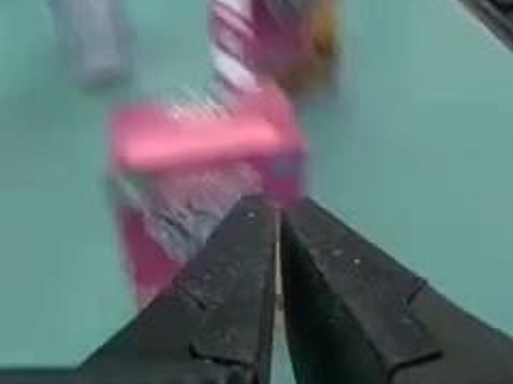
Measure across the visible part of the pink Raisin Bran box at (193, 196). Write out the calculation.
Actual span ≈ 6.9 cm
Edges: (115, 208), (302, 180)
Span in pixels = √((302 - 115)² + (208 - 180)²) = 189 px
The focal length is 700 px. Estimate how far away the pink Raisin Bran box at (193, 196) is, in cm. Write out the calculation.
Depth = focal length × actual span / span in pixels = 700 × 6.9 / 189 = 25.6 cm
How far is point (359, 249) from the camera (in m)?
0.084
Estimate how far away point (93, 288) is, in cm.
35.2
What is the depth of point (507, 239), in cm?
36.0
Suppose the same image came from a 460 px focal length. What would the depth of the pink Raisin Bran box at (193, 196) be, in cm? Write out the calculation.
Depth = focal length × actual span / span in pixels = 460 × 6.9 / 189 = 16.8 cm
